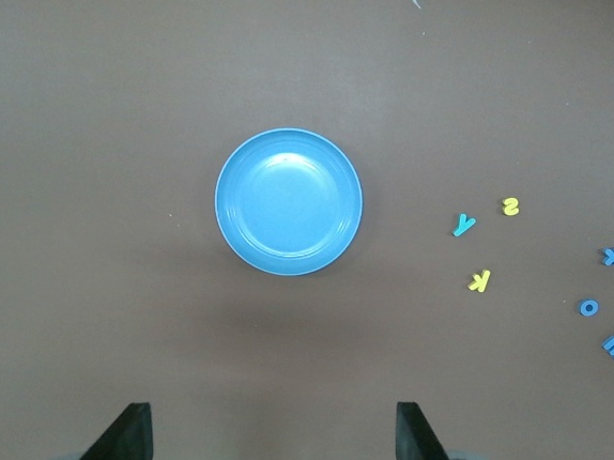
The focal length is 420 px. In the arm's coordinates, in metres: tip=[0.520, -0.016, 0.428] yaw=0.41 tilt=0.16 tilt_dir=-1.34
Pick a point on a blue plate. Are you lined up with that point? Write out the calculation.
Blue plate: pixel (288, 192)
Where the gripper would land: (302, 225)
Error right in the picture: about -0.019 m
Error up in the picture: about 0.046 m
Picture right, in the arm's axes = (cos(yaw), sin(yaw)) = (cos(0.41), sin(0.41)) = (0.917, 0.399)
Picture up, in the arm's axes = (-sin(yaw), cos(yaw)) = (-0.399, 0.917)
Move = error right * picture right + error up * picture up = -0.019 * (0.917, 0.399) + 0.046 * (-0.399, 0.917) = (-0.036, 0.035) m
New position = tip + move = (0.520, -0.016) + (-0.036, 0.035) = (0.484, 0.019) m
Distance to move = sqrt((-0.036)^2 + 0.035^2) = 0.050 m
Lined up (within 0.02 m)? 0.050 >= 0.02, so no
